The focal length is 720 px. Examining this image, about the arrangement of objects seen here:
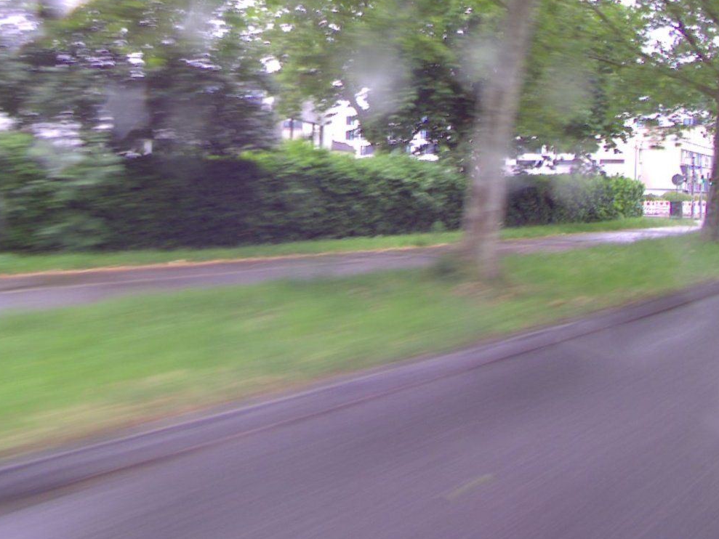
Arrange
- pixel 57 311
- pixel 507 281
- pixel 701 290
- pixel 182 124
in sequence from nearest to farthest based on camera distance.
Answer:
pixel 57 311, pixel 507 281, pixel 701 290, pixel 182 124

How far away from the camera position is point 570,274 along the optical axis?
41.5 feet

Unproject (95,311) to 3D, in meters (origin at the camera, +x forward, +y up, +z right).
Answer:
(7.17, -0.43, -2.70)

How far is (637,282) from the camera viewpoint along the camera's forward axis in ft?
39.5

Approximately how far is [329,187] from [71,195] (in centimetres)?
882

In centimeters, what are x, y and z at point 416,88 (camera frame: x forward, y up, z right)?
(2785, 671, 218)

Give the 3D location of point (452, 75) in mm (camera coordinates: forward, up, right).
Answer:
(29341, 7498, 3693)

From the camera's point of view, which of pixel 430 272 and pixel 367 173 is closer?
pixel 430 272

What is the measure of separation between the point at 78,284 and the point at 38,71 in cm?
876

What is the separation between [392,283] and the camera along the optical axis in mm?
11001

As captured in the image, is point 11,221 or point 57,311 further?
point 11,221

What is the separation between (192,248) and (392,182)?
10774mm

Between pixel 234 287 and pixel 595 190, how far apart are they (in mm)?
32304

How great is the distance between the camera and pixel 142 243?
16.9m

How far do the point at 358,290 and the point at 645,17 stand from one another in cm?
1214

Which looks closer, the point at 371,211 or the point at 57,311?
the point at 57,311

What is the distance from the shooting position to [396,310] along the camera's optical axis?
8.49 m

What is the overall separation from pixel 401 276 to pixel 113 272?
481 cm

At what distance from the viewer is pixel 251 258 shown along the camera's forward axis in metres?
15.2

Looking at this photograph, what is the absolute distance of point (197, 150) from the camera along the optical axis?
66.9 feet

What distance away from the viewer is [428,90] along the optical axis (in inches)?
1216

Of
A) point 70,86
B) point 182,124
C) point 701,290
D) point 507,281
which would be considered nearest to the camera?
point 507,281

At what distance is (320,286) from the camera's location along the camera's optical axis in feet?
33.3
